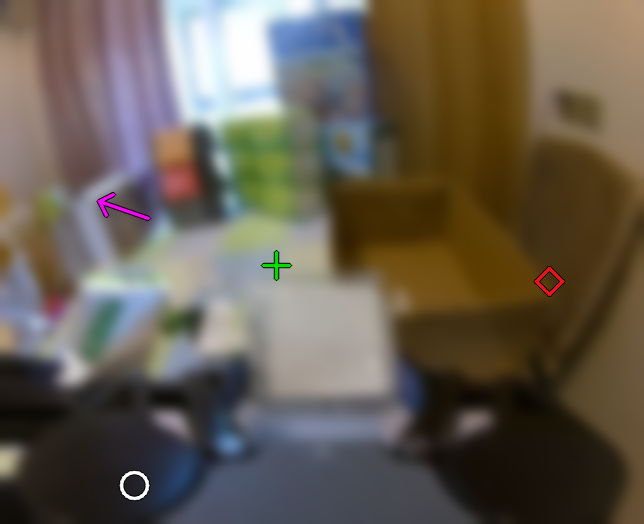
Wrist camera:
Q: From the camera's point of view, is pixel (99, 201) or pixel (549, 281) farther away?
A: Pixel (549, 281)
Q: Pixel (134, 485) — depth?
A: 1.4 in
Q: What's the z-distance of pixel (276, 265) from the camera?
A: 22.6 in
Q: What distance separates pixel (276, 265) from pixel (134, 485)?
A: 21.3 in
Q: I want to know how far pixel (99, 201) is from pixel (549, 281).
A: 44.5 in
